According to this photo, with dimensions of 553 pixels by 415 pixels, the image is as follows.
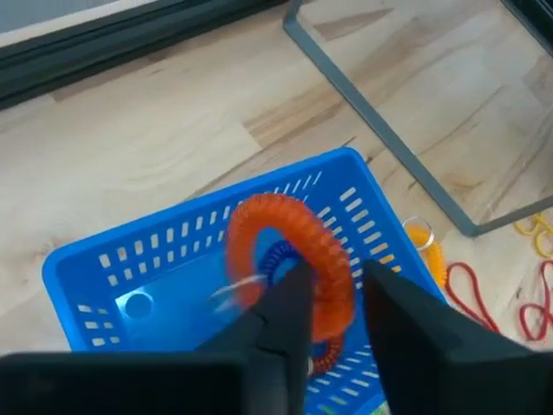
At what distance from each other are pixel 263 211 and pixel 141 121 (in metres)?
0.152

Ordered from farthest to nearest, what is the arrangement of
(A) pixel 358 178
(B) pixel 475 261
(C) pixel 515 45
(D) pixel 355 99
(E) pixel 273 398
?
(C) pixel 515 45 → (D) pixel 355 99 → (B) pixel 475 261 → (A) pixel 358 178 → (E) pixel 273 398

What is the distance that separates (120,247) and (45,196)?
74 millimetres

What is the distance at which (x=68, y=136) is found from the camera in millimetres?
217

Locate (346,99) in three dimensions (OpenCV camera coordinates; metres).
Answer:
(0.055, -0.085, 0.292)

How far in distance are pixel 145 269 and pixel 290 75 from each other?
17.9 cm

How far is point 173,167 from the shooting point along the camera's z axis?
0.749ft

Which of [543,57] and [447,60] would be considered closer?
[447,60]

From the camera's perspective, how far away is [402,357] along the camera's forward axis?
0.229ft

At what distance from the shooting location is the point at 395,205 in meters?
0.267

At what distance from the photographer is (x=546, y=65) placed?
0.413 meters

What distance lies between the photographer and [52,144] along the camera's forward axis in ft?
0.697

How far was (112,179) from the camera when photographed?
8.46 inches

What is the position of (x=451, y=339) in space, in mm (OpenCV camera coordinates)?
(29, 22, 59)

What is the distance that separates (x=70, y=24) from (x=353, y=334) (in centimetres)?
24.9

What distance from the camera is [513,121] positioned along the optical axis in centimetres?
35.1

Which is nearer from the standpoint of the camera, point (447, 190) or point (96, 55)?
point (96, 55)
